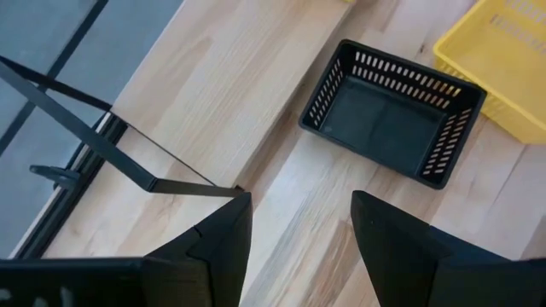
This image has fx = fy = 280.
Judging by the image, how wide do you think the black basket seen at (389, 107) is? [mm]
153 mm.
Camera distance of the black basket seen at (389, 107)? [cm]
33.5 cm.
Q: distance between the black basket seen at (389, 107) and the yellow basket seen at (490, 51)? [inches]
5.3 in.
